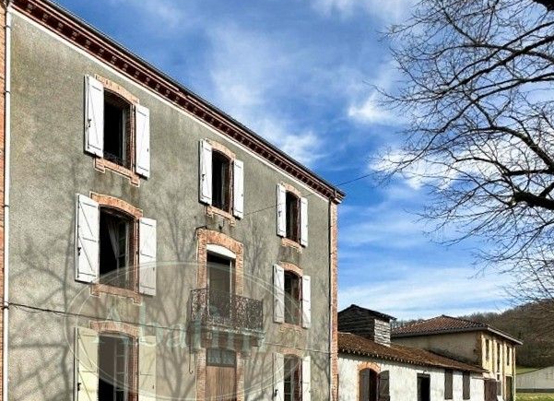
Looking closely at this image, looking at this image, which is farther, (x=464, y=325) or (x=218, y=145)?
(x=464, y=325)

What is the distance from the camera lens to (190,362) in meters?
12.4

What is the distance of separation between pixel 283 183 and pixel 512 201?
30.0 ft

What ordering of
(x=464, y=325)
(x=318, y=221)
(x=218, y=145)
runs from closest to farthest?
(x=218, y=145) → (x=318, y=221) → (x=464, y=325)

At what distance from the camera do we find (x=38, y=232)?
9275 mm

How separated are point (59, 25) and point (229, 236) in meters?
6.63

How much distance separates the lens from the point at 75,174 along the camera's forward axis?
10.2m

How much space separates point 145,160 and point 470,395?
3063cm

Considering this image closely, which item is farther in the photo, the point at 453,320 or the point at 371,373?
the point at 453,320

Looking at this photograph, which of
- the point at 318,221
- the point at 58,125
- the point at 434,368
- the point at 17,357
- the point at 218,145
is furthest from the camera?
the point at 434,368

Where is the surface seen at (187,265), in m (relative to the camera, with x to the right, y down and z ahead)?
(-2.12, 1.51, 13.00)

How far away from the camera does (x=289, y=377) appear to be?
16.5 metres

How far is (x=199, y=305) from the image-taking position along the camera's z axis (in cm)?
1290

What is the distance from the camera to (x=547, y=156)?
924cm

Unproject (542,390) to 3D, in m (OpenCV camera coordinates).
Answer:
(27.99, 20.72, 64.93)

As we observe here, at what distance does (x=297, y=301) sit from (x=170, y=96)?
7491 mm

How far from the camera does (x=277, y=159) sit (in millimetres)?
17400

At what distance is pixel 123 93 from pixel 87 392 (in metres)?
6.18

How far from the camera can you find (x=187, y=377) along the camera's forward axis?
40.1ft

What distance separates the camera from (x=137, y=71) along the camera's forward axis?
12280 millimetres

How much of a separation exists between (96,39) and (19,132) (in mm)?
2764

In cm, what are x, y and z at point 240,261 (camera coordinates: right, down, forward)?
(-101, 161, 1481)

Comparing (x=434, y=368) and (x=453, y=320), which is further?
(x=453, y=320)
